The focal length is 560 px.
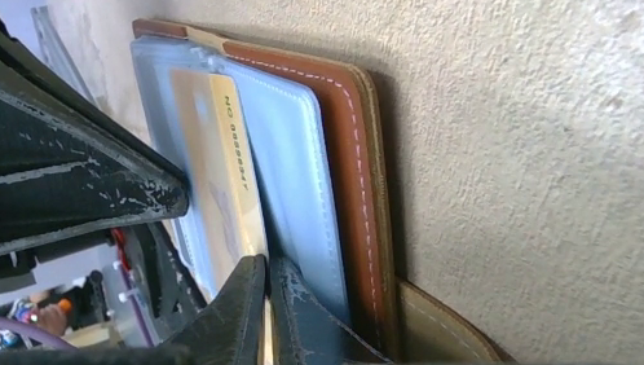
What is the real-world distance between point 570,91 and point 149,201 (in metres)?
0.149

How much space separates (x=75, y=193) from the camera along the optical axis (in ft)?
0.584

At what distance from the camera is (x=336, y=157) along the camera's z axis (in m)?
0.103

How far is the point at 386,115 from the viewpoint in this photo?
0.322 feet

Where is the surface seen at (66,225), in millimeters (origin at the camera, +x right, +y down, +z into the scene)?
(-84, 14, 179)

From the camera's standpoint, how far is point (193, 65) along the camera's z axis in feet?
0.504

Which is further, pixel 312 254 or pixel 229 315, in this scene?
pixel 312 254

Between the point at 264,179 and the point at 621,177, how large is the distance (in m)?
0.081

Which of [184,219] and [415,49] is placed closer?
[415,49]

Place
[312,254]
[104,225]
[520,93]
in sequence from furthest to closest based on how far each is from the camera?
[104,225] > [312,254] > [520,93]

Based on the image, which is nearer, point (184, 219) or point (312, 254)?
point (312, 254)

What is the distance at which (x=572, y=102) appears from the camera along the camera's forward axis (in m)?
0.066

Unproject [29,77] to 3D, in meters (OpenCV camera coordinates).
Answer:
(-0.092, -0.033, 0.169)

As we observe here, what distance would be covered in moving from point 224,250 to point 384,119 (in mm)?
99

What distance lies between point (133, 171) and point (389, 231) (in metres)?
0.106

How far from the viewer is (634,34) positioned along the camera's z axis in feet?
0.190

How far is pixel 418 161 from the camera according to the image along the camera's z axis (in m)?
0.094

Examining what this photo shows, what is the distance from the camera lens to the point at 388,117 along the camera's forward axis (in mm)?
98

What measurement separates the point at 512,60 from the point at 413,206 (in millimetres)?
35

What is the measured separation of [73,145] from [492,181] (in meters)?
0.136

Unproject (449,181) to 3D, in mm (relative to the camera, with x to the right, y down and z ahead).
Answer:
(20, 0, 89)

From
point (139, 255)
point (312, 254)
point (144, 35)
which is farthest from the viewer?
point (139, 255)

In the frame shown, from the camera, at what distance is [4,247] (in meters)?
0.169
